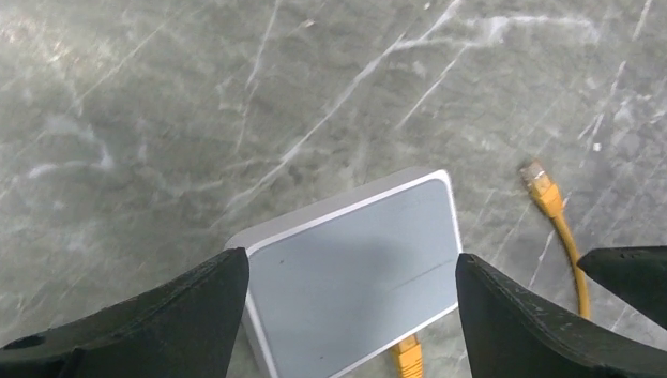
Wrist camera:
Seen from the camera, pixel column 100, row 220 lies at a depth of 166 millimeters.
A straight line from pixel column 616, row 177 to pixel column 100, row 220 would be 317 millimeters long.
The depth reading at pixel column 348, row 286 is 190 millimeters.
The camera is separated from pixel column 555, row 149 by 275 millimeters.
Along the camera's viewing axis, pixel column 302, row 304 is 181 millimeters out.
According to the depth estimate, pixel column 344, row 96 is 203 millimeters from the camera.
